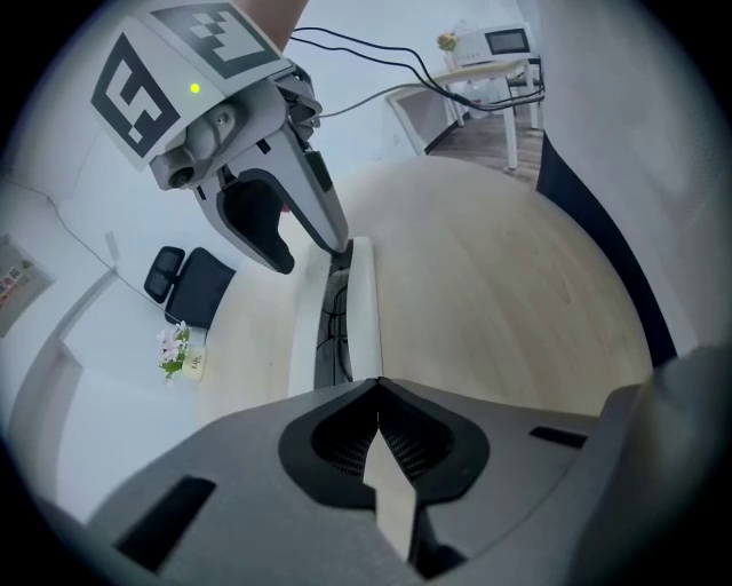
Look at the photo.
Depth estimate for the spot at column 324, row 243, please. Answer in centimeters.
Somewhere near 11.8 cm.
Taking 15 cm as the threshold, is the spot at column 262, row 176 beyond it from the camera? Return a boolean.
False
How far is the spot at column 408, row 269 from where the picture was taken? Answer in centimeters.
It's roughly 14.2 cm from the lens.
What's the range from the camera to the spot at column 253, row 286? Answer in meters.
It's roughly 0.367 m from the lens.
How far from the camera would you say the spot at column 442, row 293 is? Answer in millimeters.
Roughly 117 mm.
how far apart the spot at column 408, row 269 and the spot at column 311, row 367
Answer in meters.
Best guess: 0.112 m.
